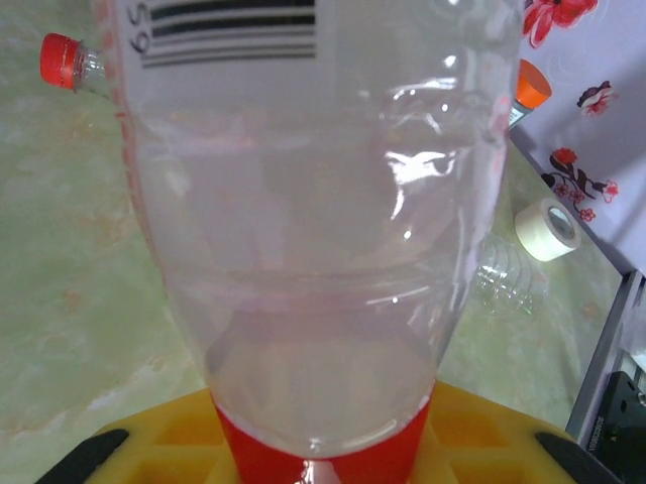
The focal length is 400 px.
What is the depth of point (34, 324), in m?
0.205
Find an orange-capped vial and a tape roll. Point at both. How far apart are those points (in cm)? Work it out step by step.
Orange-capped vial: at (532, 83), depth ≈ 39.6 cm
Tape roll: at (548, 227), depth ≈ 43.2 cm
Gap across the image ≈ 14.9 cm
Depth gap = 43.2 − 39.6 = 3.6 cm
Total distance = √(gap across the image² + depth gap²) = √(14.9² + 3.6²) = 15.3 cm
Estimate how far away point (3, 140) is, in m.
0.237
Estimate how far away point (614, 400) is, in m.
0.393
